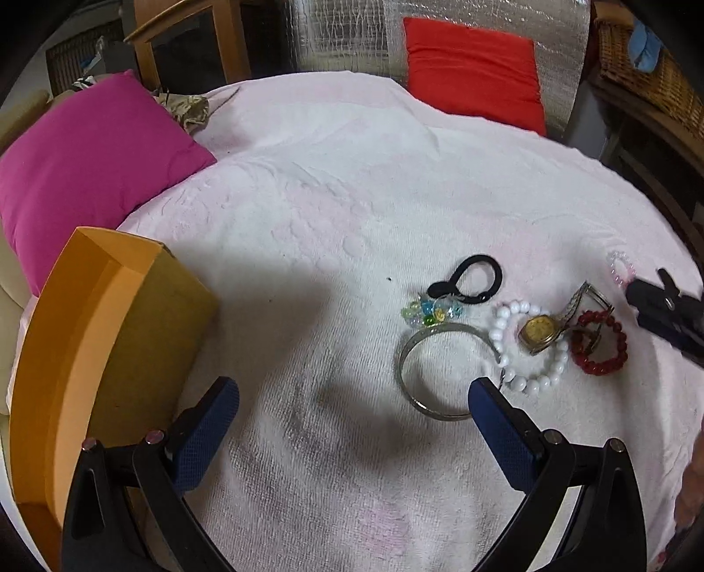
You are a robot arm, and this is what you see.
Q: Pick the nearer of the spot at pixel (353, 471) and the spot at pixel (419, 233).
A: the spot at pixel (353, 471)
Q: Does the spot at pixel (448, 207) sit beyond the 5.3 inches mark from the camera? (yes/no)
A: yes
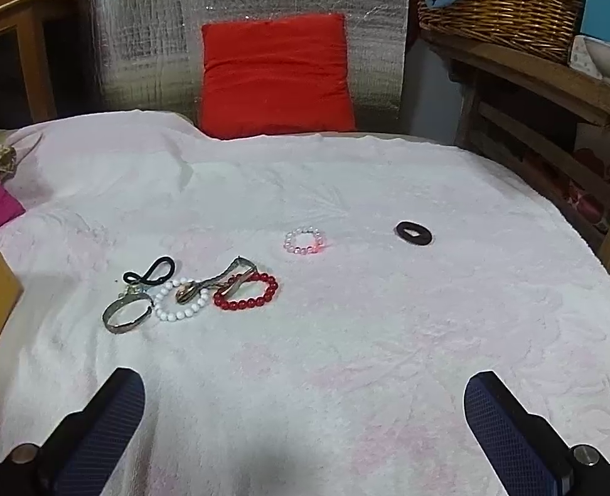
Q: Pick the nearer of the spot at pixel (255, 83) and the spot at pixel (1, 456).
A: the spot at pixel (1, 456)
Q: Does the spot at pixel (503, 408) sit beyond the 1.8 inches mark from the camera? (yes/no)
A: yes
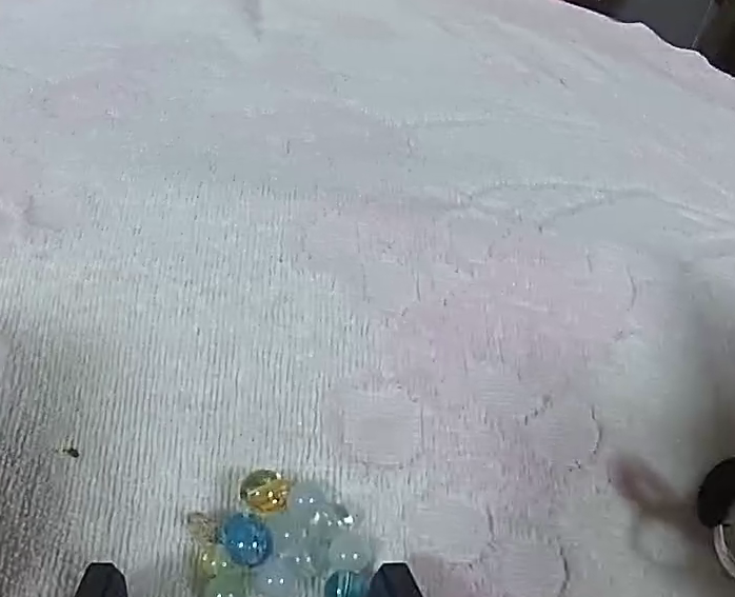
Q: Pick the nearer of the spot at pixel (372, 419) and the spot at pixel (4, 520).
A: the spot at pixel (4, 520)
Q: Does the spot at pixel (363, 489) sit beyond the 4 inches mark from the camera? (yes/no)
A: yes
